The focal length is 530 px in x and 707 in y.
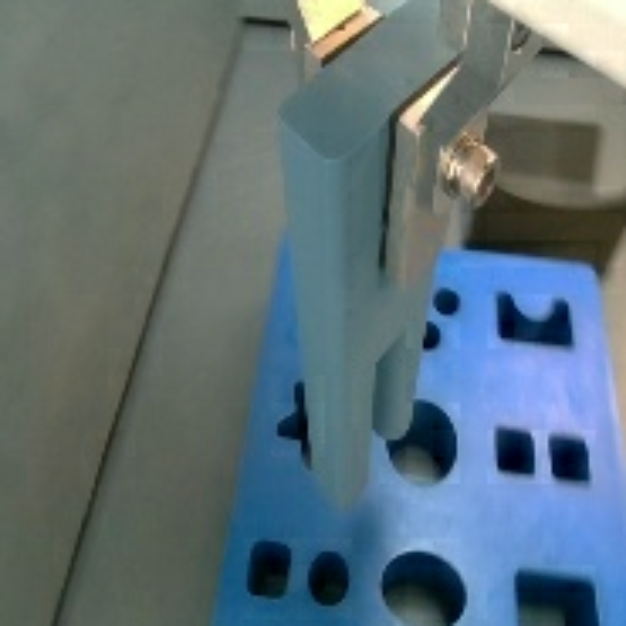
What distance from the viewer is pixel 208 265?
450 mm

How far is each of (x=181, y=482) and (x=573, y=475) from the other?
257mm

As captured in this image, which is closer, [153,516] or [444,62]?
[444,62]

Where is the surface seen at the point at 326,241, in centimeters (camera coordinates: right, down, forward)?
(0.4, -1.3, 13.3)

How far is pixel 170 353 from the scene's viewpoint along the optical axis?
1.352 feet

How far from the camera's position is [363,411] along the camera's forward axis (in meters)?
0.19

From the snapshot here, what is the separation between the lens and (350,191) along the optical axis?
0.12m

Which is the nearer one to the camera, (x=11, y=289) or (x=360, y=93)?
(x=360, y=93)

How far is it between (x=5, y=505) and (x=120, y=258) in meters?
0.15

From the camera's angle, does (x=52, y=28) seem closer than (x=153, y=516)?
No

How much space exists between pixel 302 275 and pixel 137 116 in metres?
0.36

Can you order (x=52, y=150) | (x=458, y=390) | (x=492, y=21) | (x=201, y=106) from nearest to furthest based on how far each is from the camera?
(x=492, y=21), (x=458, y=390), (x=52, y=150), (x=201, y=106)

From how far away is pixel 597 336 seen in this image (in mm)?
343

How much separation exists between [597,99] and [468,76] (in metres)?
0.50

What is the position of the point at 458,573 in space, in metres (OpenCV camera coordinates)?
(0.079, 0.106, 0.281)

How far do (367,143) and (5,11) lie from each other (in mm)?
381

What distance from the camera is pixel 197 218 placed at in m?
0.47

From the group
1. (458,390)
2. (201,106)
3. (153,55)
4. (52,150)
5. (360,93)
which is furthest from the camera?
(201,106)

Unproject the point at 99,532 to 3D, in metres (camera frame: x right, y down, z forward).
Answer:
(-0.140, 0.109, 0.352)

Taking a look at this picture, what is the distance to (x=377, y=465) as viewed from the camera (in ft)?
1.02

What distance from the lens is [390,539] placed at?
0.954 feet

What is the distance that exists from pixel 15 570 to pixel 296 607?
6.63 inches

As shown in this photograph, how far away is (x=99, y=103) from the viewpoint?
0.43 metres
